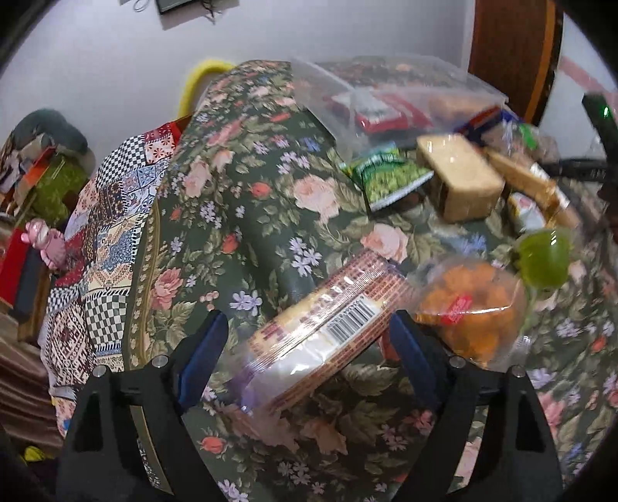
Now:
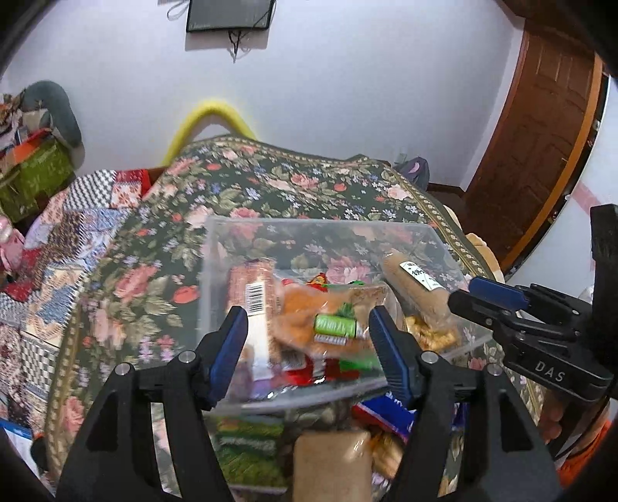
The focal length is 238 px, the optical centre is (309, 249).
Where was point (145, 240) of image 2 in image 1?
[216, 123]
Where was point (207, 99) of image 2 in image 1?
[202, 61]
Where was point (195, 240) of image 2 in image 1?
[268, 99]
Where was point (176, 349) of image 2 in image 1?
[288, 138]
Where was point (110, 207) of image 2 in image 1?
[147, 164]
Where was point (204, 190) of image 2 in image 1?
[255, 84]
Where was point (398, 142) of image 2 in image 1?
[388, 55]
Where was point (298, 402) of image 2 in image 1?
[405, 89]
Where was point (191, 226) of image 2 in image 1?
[259, 95]
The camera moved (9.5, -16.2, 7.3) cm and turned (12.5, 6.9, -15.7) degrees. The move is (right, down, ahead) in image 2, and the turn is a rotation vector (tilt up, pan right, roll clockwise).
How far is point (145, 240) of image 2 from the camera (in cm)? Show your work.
Same point in image 1: (216, 123)
Lens distortion: too large to triangulate
Depth ≈ 28.7 cm
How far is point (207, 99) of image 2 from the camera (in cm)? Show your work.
Same point in image 1: (202, 61)
Lens distortion: too large to triangulate
Depth ≈ 96.8 cm
